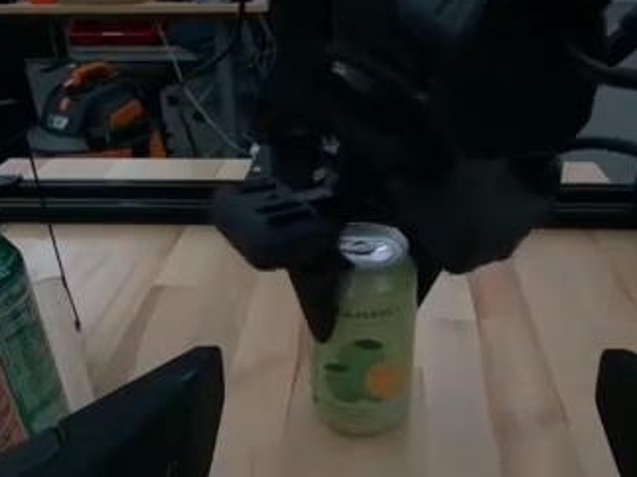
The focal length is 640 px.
* **nearer the camera, the spot at <81, 436> or the spot at <36, 131>:** The spot at <81, 436>.
* **camera depth of the spot at <602, 24>:** 0.21 meters.
* **direct distance the spot at <16, 119>–the spot at <413, 152>:** 3.09 meters.
* **the spot at <219, 176> observed depth:** 0.76 meters.
* **measured distance the spot at <602, 24> to the spot at <135, 71>:** 2.51 meters.
* **the spot at <16, 119> camera distance:** 2.99 meters.
* **the spot at <135, 71> distance from lens:** 2.53 meters.
